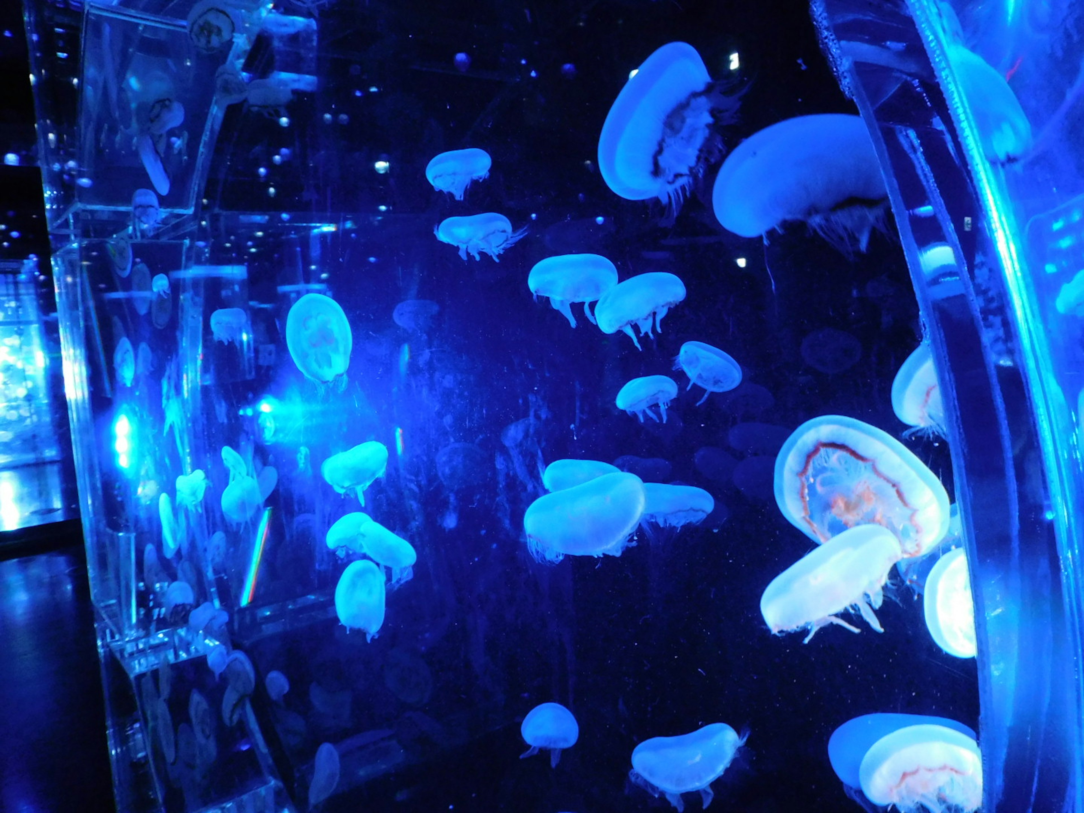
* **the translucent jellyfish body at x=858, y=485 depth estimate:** 70.2 cm
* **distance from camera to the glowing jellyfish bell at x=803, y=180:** 69.5 cm
